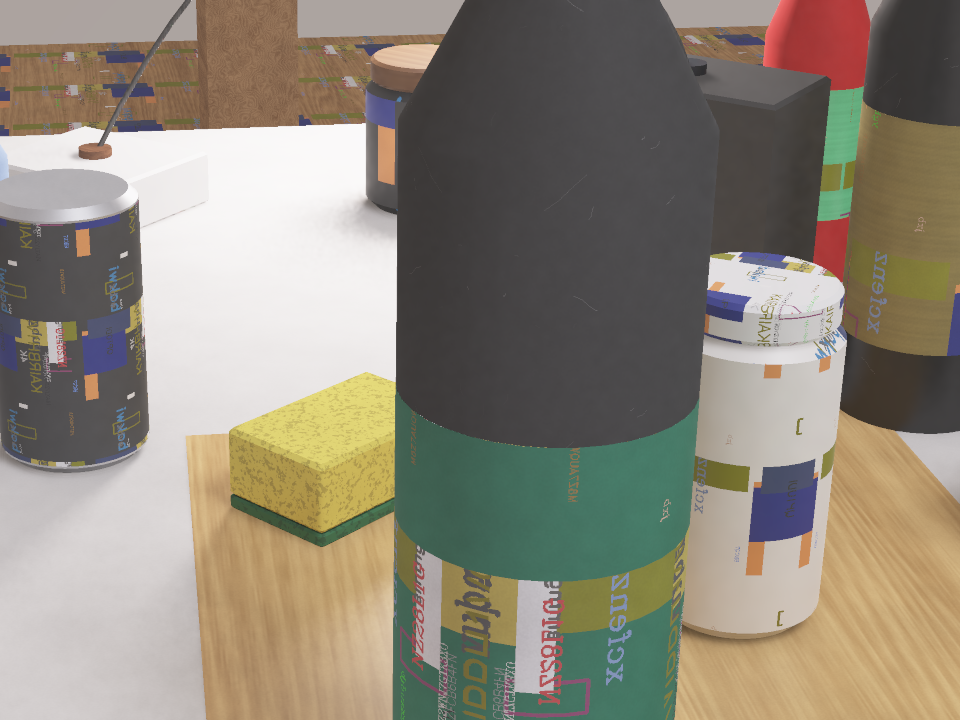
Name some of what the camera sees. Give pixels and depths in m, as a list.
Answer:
- can [71, 321]: 0.799 m
- jar [763, 444]: 0.676 m

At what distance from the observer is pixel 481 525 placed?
51.8 centimetres

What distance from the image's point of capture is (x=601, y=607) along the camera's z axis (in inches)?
20.75

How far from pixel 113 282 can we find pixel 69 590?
14.1 centimetres

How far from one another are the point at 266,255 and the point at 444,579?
590 millimetres

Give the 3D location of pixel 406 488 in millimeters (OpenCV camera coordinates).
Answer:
(-21, 37, 538)

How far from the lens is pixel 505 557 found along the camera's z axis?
20.45 inches

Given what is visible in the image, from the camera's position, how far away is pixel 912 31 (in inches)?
32.58

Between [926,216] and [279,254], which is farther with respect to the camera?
[279,254]

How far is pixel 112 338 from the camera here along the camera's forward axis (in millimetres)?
811

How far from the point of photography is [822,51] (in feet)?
3.340

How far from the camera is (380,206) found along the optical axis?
46.22 inches

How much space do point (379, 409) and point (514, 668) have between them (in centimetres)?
29.0

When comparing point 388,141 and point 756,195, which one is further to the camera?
point 388,141

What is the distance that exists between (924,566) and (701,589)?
4.70 inches

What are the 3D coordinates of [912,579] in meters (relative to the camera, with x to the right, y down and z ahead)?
(0.175, 0.089, 0.760)

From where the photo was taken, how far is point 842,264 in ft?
3.527
